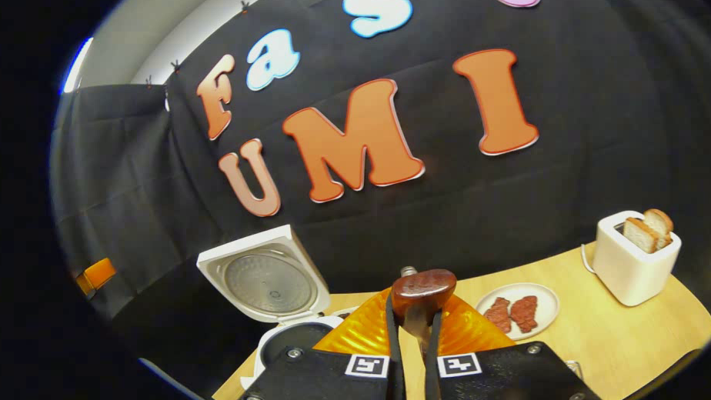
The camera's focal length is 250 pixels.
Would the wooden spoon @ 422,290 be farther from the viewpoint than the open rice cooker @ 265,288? no
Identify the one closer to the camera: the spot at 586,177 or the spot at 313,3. the spot at 586,177
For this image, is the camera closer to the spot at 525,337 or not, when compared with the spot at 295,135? yes
